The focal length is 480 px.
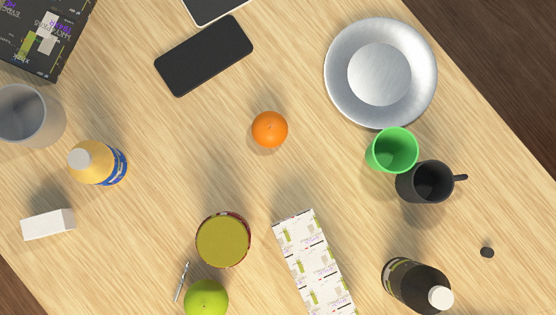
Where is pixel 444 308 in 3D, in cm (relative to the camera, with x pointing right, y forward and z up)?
(21.9, 63.5, -19.8)

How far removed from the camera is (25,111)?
805 mm

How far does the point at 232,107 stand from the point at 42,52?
1.046 ft

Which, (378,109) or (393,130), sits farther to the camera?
(378,109)

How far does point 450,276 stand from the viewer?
0.821 m

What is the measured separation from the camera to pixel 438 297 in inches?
25.05

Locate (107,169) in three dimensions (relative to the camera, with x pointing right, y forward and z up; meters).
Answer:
(-0.247, 0.703, -0.018)

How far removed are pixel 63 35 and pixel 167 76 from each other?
0.178m

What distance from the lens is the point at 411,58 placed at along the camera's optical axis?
0.846m

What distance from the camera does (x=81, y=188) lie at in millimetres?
802

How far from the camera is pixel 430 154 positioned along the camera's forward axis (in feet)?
2.751

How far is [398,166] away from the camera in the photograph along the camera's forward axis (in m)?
0.781

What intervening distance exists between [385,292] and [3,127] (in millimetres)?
676

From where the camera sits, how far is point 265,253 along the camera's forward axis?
808 millimetres

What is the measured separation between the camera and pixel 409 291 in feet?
2.236

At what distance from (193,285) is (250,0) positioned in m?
0.486

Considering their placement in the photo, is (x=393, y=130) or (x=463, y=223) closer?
(x=393, y=130)

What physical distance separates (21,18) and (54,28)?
5.5cm

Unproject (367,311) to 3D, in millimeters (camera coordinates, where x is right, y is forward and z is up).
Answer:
(149, 808, -257)

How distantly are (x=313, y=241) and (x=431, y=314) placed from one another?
196 mm

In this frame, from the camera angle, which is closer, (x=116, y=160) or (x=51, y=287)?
(x=116, y=160)
